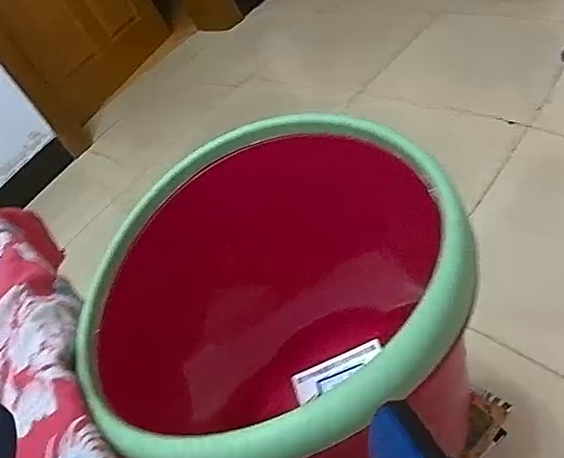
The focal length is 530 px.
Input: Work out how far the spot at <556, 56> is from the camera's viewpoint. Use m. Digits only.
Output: 1.174
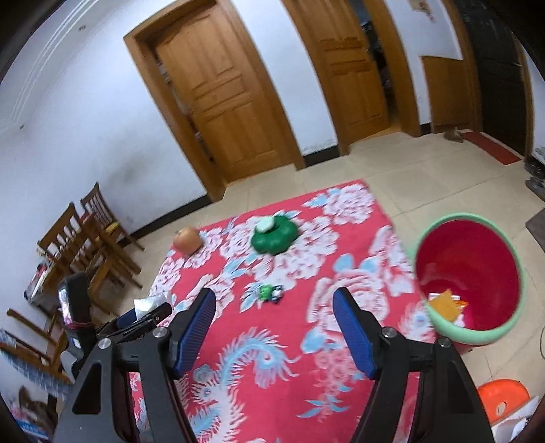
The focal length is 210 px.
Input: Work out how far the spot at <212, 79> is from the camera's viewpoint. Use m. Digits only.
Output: 1.496
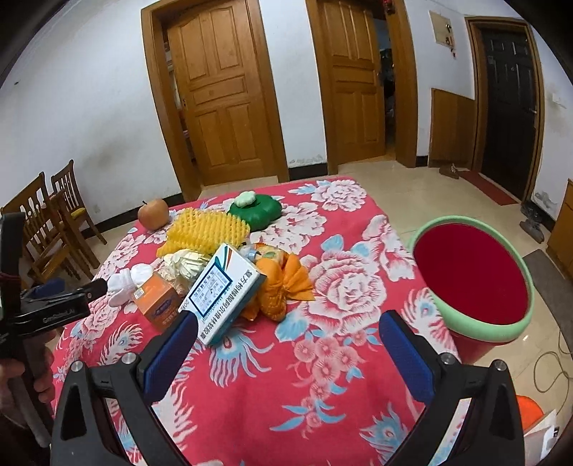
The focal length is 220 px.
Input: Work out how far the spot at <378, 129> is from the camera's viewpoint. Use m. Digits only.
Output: 2.041
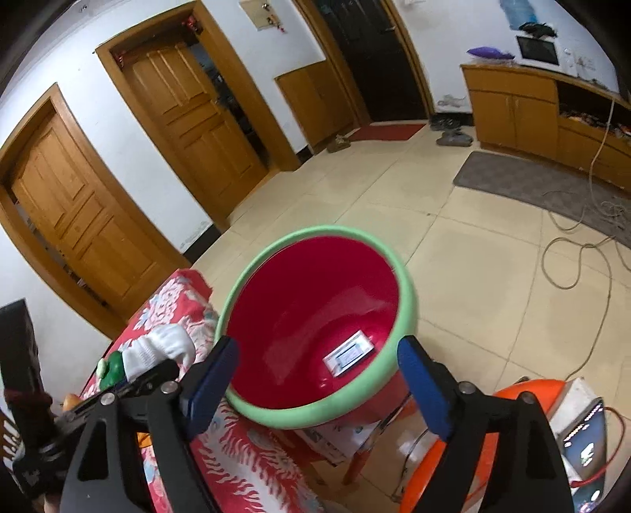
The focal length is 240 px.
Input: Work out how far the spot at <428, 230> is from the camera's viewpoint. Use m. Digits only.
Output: 0.953
